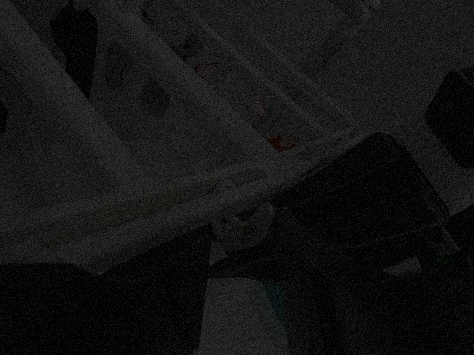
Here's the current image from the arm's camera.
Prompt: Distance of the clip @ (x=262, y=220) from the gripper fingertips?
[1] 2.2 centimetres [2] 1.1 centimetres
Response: 2

